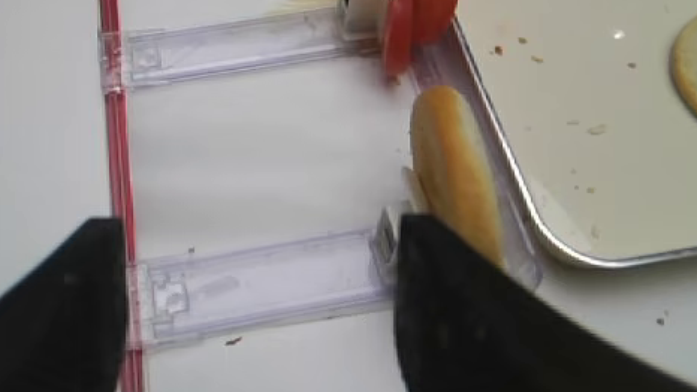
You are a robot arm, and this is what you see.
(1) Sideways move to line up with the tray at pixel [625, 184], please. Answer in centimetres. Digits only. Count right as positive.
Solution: 17.8
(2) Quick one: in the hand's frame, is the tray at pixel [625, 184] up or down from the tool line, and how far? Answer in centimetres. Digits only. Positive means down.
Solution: 9.8
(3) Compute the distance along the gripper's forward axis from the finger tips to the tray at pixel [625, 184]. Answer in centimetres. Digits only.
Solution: 21.1
